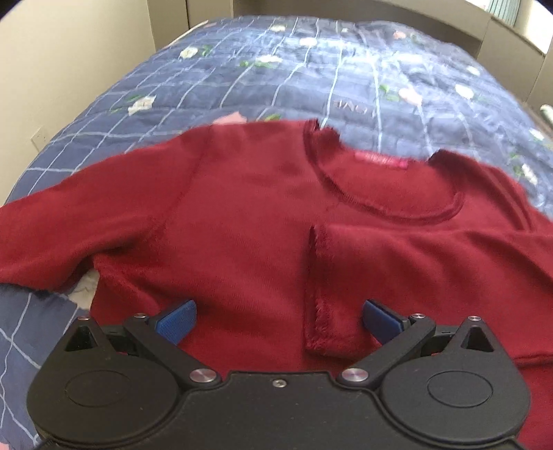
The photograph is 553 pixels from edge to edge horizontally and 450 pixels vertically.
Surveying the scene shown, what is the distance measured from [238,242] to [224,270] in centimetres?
2.3

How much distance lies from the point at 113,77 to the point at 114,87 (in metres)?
1.036

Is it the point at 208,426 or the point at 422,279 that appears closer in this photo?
the point at 208,426

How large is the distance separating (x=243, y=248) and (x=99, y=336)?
0.114m

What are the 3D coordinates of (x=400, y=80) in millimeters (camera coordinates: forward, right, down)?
(377, 223, -294)

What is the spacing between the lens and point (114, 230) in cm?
15.9

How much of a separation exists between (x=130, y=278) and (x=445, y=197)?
0.274m

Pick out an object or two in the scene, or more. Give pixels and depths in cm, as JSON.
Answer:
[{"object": "blue checked quilt", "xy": [311, 69], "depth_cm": 36.7}, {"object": "small dark red sweater", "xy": [249, 222], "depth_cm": 18.4}]

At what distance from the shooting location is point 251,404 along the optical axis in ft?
0.167

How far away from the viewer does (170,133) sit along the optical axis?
0.256 m

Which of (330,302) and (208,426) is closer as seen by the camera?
(208,426)

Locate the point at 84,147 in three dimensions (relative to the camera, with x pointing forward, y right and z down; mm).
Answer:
(251, -256, -120)

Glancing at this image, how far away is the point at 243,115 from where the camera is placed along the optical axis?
0.271m

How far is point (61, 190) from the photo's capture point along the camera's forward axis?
0.201m

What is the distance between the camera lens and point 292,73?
349mm

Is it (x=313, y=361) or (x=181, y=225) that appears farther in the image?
(x=181, y=225)

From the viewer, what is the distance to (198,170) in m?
0.208

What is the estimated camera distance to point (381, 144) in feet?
0.850
